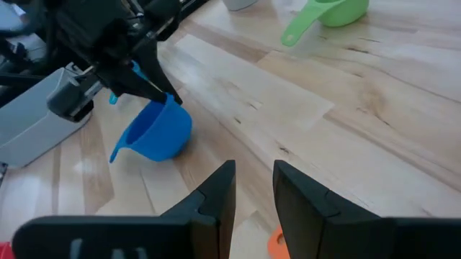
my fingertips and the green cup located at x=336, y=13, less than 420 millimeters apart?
yes
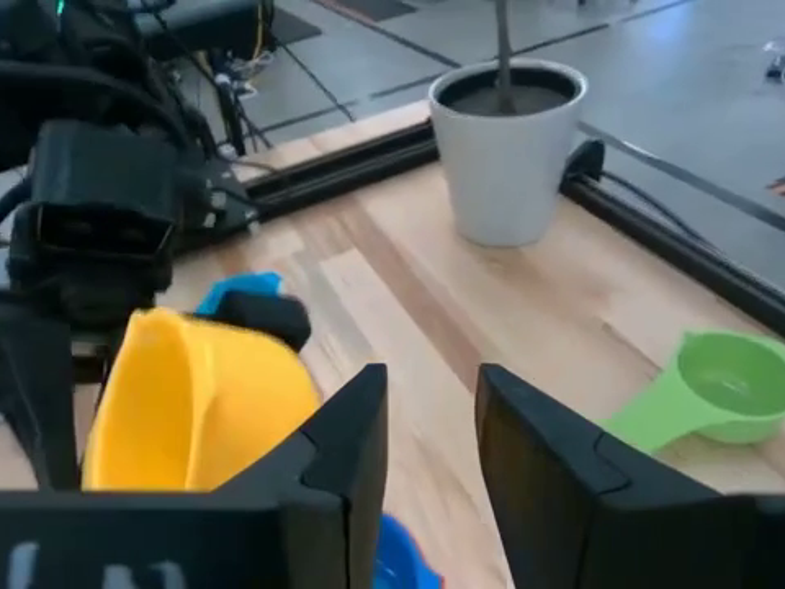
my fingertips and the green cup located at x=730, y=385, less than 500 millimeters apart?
yes
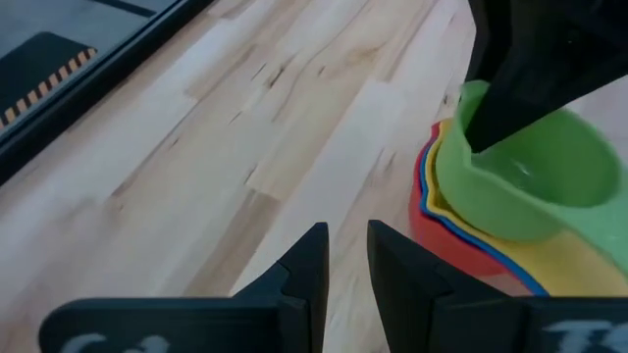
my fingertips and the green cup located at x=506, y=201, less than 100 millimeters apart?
yes
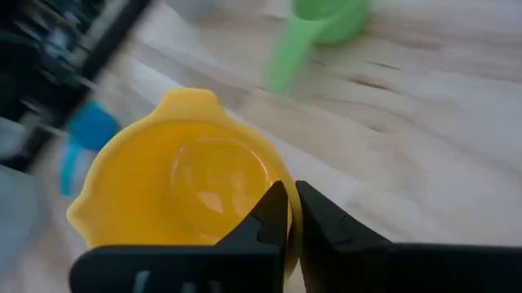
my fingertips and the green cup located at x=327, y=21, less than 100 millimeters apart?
no
